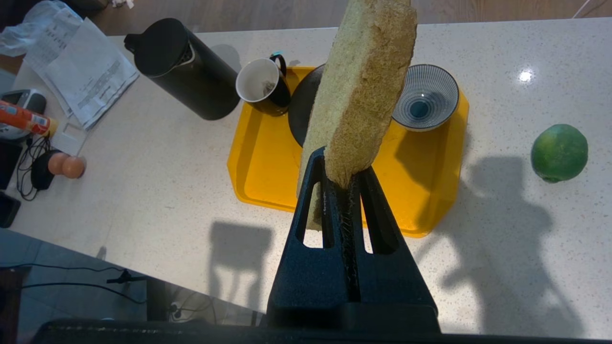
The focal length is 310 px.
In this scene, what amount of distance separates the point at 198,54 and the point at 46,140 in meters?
0.65

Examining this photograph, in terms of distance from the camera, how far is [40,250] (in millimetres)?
1887

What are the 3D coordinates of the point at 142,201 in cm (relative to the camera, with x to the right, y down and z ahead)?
(-38.8, 6.8, 72.3)

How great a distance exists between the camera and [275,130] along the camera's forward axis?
650mm

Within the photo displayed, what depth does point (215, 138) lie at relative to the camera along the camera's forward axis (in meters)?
0.70

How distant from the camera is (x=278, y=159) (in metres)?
0.63

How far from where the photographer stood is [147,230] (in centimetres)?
69.7

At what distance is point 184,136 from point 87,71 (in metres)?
0.45

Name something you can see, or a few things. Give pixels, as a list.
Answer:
- bread (364, 90)

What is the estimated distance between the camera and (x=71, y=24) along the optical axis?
0.94 m

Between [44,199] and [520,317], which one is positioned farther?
[44,199]

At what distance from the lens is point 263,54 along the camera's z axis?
2.334 feet

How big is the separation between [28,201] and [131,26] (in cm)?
176.5

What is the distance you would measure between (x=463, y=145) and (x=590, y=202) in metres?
0.19

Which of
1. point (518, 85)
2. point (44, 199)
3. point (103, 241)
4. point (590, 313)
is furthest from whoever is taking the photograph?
point (44, 199)

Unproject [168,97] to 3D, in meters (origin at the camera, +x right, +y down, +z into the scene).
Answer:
(-0.351, -0.190, 0.778)

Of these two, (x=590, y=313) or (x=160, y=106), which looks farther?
(x=160, y=106)

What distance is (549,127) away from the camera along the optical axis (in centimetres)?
45.1
